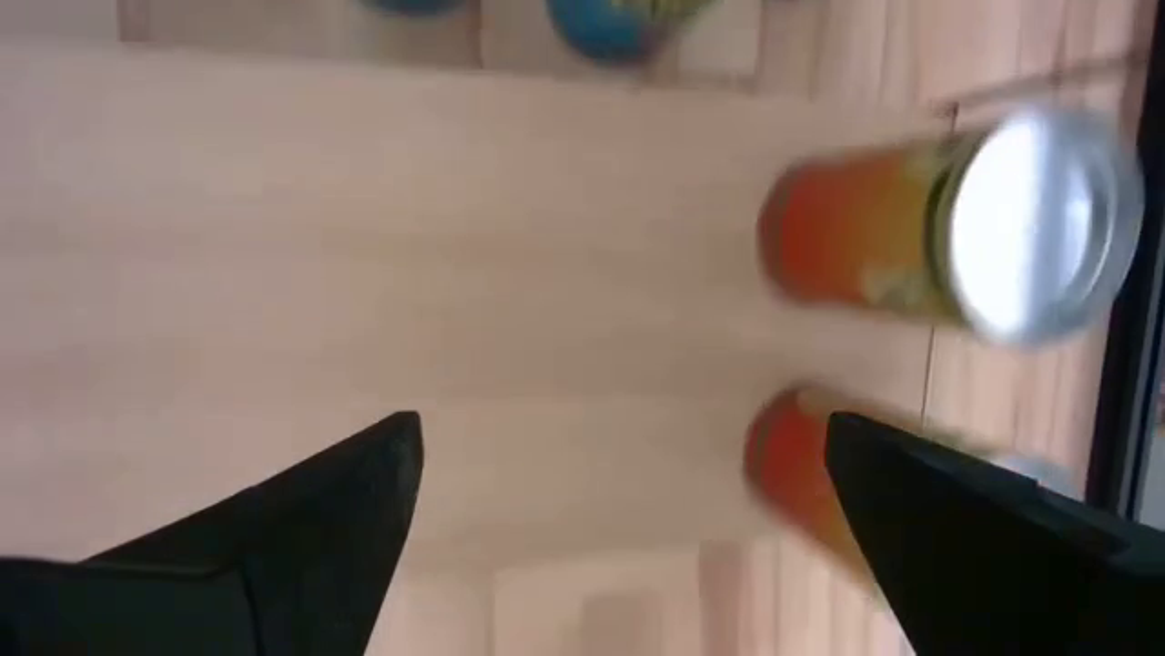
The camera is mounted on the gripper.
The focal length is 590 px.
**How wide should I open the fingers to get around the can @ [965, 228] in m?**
0.058

